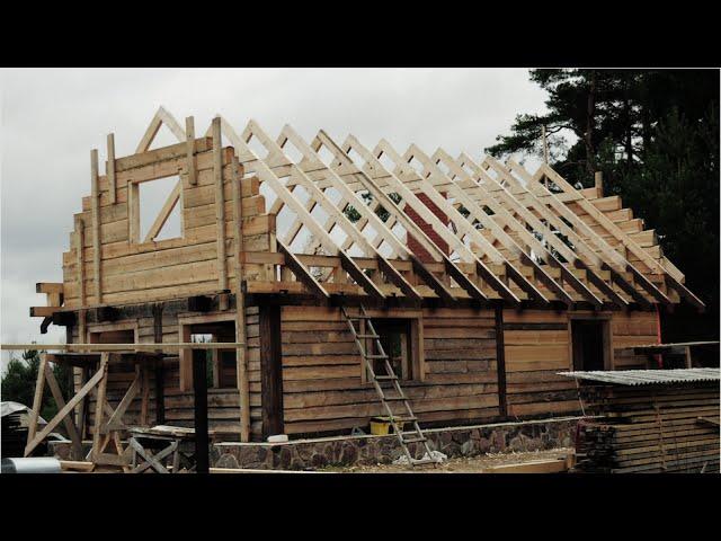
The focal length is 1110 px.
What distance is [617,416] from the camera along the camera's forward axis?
15.8 meters

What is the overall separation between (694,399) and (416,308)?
16.6ft

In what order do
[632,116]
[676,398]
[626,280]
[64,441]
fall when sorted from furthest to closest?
[632,116], [626,280], [64,441], [676,398]

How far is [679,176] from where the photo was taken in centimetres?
3006

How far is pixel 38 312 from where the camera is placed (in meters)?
21.1

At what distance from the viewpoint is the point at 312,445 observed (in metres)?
17.4

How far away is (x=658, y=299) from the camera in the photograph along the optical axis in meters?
24.5

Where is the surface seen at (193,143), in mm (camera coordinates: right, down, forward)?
(-2771, -2099, 18438)

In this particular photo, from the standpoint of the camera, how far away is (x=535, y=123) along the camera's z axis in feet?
125

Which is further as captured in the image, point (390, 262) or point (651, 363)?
point (651, 363)

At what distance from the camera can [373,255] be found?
1886 cm

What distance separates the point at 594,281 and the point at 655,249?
307 cm

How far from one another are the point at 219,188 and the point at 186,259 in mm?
1534

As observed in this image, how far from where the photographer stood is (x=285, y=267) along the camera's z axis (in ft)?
58.2

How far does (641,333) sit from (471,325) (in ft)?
18.4

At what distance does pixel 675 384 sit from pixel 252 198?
707cm

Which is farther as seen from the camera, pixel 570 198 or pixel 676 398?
pixel 570 198

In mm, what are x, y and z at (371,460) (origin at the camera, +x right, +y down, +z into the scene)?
(173, 3072, 18016)

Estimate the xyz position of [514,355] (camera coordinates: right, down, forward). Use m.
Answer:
(2.98, 1.65, 21.59)

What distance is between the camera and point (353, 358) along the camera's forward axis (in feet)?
61.4

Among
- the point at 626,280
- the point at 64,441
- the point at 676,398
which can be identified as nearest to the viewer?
the point at 676,398

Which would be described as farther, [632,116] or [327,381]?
[632,116]

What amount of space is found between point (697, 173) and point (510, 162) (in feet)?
21.0
